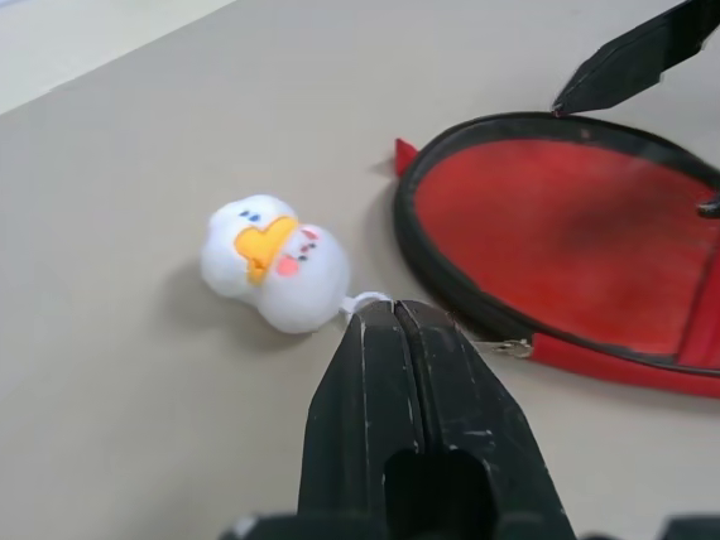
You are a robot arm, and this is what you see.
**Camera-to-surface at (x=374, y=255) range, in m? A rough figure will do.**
0.25 m

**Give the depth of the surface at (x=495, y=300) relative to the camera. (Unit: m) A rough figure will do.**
0.21 m

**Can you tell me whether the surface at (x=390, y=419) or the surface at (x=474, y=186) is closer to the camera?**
the surface at (x=390, y=419)

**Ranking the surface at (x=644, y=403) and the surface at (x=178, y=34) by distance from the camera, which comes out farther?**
the surface at (x=178, y=34)

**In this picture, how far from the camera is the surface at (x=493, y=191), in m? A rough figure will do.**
0.27 m

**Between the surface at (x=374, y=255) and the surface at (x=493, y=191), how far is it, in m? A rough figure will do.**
0.08 m

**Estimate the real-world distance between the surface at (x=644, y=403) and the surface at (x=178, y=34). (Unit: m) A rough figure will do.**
0.48 m

